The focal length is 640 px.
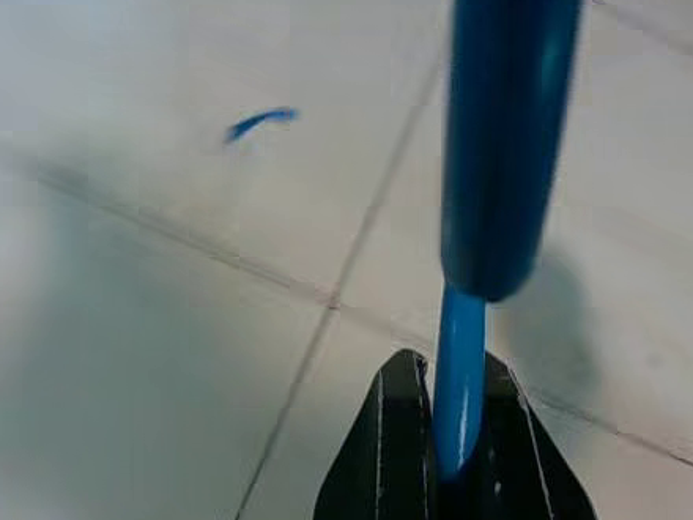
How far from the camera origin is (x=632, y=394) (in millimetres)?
769

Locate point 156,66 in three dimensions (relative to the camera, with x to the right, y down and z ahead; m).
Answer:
(-0.233, -0.238, 0.814)

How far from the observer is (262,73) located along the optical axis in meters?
0.816

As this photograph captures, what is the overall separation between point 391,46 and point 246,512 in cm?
59.2

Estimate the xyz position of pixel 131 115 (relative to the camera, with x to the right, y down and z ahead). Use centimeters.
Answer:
(-25.9, -17.4, 79.8)

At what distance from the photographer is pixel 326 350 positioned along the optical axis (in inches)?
28.48

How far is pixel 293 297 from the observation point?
74.0 cm

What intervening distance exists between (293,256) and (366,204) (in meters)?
0.109

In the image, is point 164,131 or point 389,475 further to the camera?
point 164,131

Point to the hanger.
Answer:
(512, 93)

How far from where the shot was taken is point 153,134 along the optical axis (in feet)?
2.602

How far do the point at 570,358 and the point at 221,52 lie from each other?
22.81 inches

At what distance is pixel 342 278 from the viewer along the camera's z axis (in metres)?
0.750

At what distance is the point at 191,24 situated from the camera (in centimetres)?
82.8

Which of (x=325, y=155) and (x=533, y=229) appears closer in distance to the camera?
(x=533, y=229)

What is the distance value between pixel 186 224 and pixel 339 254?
18.1 cm

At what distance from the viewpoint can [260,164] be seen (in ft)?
2.579
